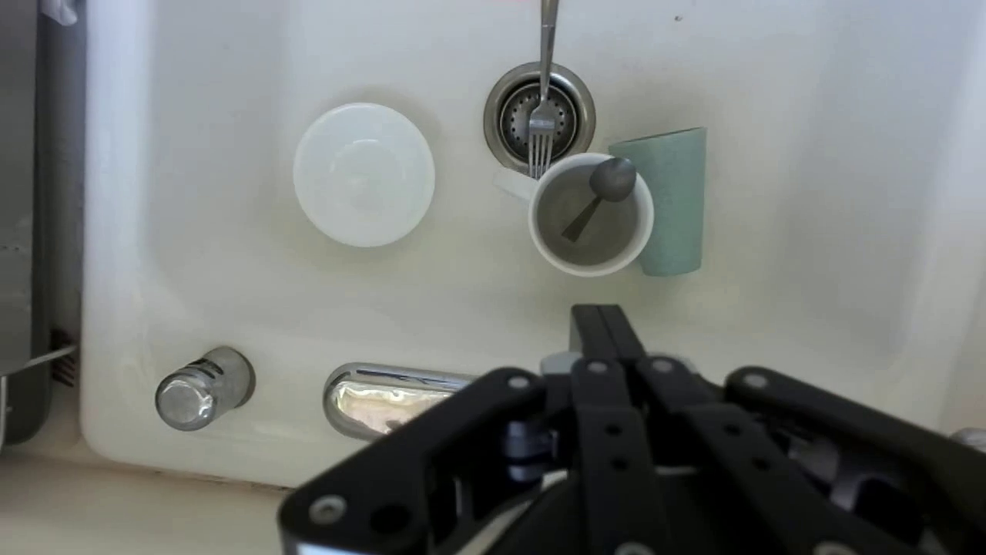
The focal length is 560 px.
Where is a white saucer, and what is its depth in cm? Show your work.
Position in the image: (364, 164)
Edges: (363, 103), (363, 246)
Size in pixels = 246 - 103 = 143 px
Real size ~ 13.8 cm
Distance = focal length * real size / size in pixels = 560 * 13.8 / 143 = 54.0 cm
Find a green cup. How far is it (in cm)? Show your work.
Position in the image: (665, 155)
Edges: (656, 135), (681, 273)
Size in pixels = sqrt((681 - 656)**2 + (273 - 135)**2) = 140 px
Real size ~ 13.2 cm
Distance = focal length * real size / size in pixels = 560 * 13.2 / 140 = 52.8 cm
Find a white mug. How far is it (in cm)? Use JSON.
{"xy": [618, 260], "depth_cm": 45.1}
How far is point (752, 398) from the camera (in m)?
0.12
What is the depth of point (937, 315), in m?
0.40
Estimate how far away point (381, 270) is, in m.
0.58
